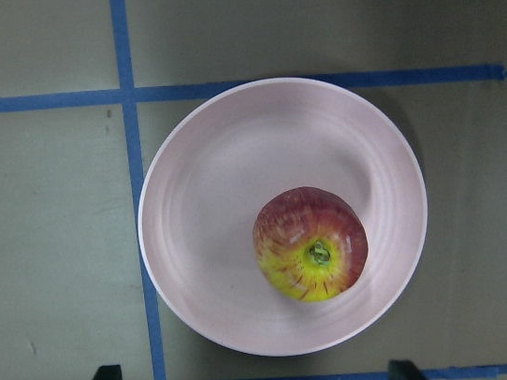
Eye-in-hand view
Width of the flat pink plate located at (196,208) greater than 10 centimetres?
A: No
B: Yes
B
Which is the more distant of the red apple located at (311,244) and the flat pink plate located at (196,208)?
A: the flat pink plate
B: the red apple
A
